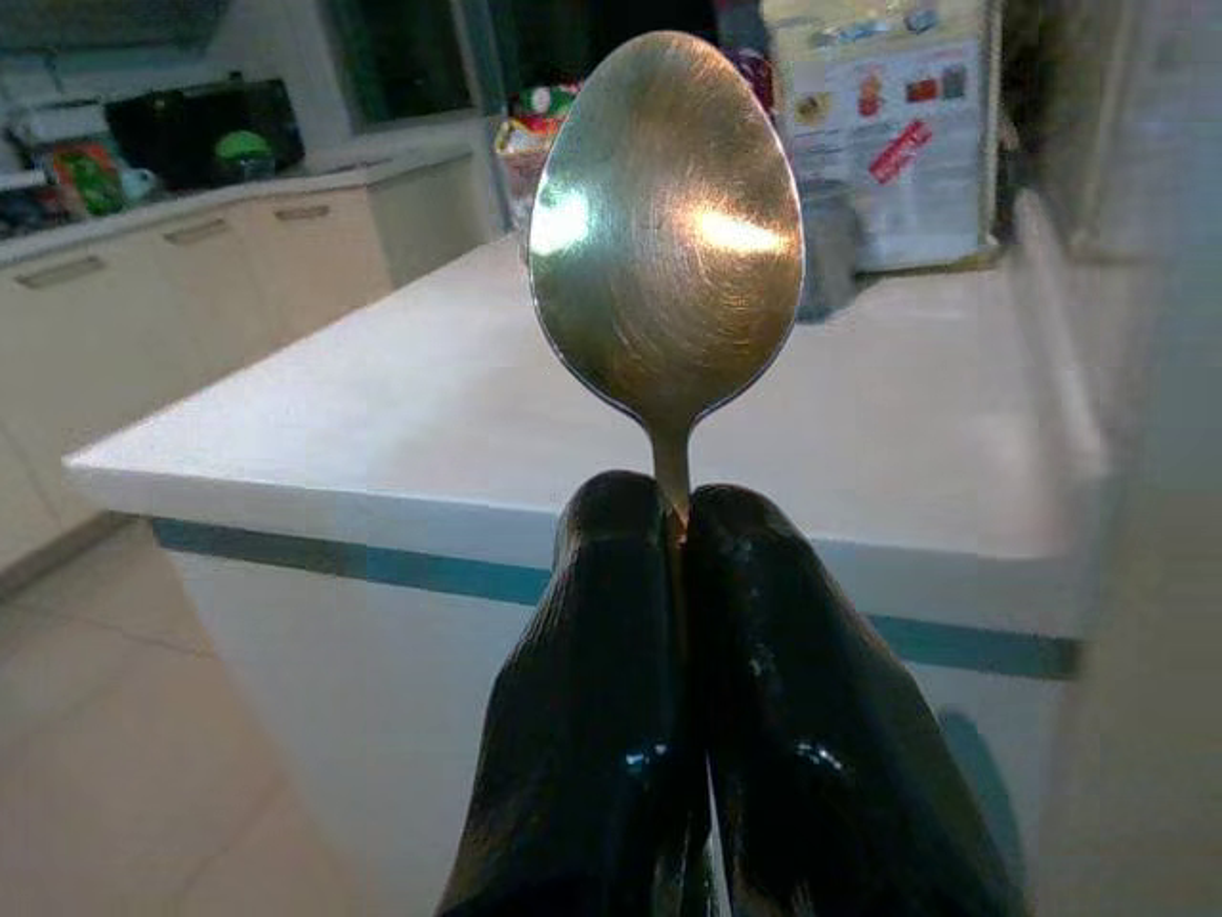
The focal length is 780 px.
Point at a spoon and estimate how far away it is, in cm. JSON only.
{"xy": [663, 247], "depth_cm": 11.5}
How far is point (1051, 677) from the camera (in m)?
0.29
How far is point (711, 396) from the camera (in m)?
0.11
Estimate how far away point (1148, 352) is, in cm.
23.3
